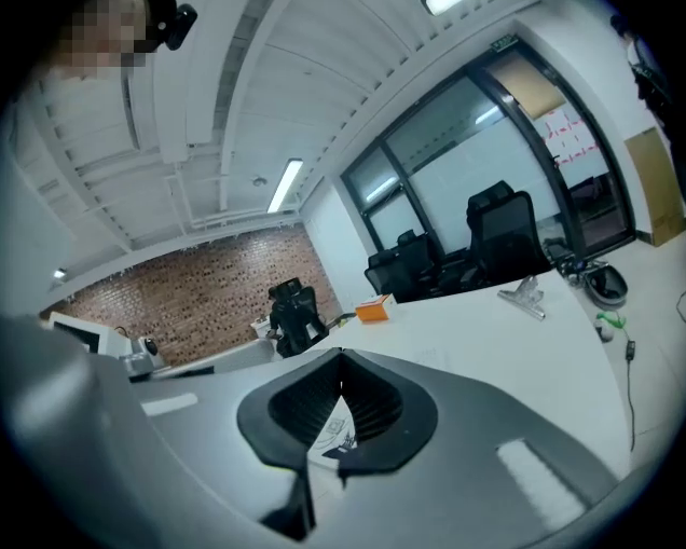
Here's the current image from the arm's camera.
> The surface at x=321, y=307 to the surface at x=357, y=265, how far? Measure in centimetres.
The vector from the surface at x=321, y=307 to the surface at x=357, y=265 has a length of 121.1 cm.
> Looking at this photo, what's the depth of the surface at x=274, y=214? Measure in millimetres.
The surface at x=274, y=214 appears at a camera distance of 3118 mm.
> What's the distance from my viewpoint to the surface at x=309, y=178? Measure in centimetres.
Relative to the camera, the surface at x=309, y=178 sits at a depth of 272.2 cm.
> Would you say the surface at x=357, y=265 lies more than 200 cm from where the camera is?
yes
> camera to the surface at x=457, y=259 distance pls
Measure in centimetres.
The z-distance from the camera to the surface at x=457, y=259 is 179.8 cm.
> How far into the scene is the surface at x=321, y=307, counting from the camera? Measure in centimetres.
Measured from the camera, the surface at x=321, y=307 is 330.6 cm away.
